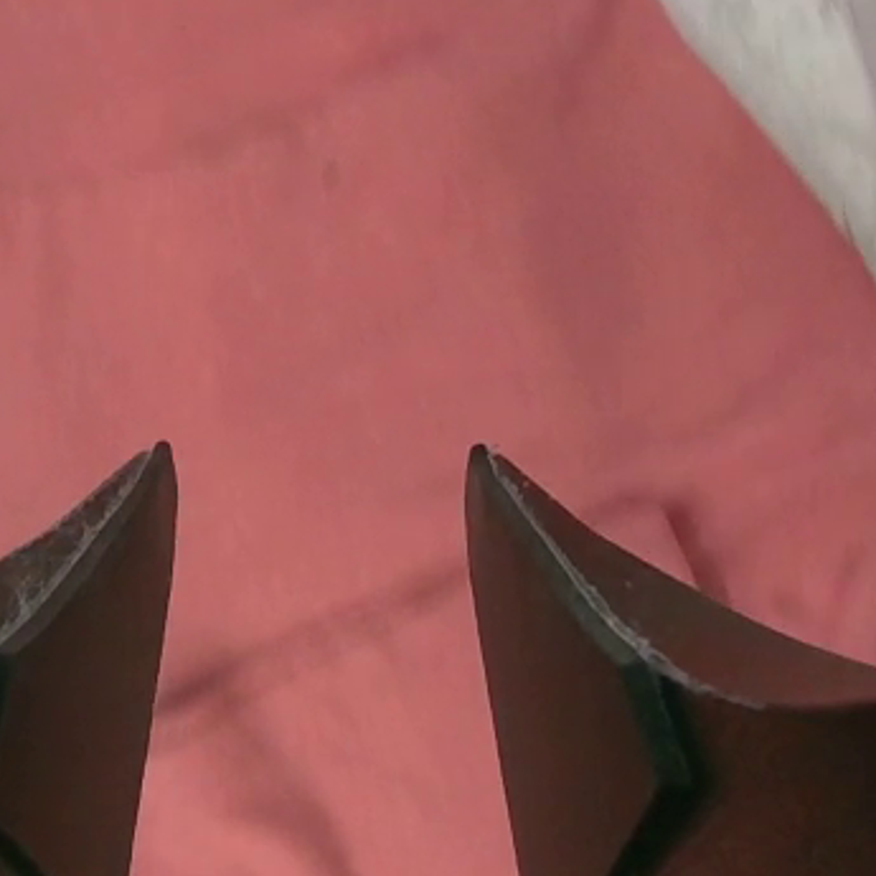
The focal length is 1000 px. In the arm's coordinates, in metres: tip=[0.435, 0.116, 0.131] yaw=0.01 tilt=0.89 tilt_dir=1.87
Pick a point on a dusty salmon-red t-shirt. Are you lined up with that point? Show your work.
Dusty salmon-red t-shirt: at (293, 158)
Going straight down, the gripper lands at: (467, 407)
Gap right in the picture: about -0.046 m
Gap up in the picture: about 0.066 m
Picture right, in the arm's axes = (cos(yaw), sin(yaw)) = (cos(0.01), sin(0.01)) = (1.000, 0.010)
Picture up, in the arm's axes = (-sin(yaw), cos(yaw)) = (-0.010, 1.000)
Move = gap right * picture right + gap up * picture up = -0.046 * (1.000, 0.010) + 0.066 * (-0.010, 1.000) = (-0.047, 0.066) m
New position = tip + move = (0.435, 0.116) + (-0.047, 0.066) = (0.388, 0.182) m
Length of the move = sqrt((-0.047)^2 + 0.066^2) = 0.081 m
Lined up (within 0.02 m)? 0.081 >= 0.02, so no
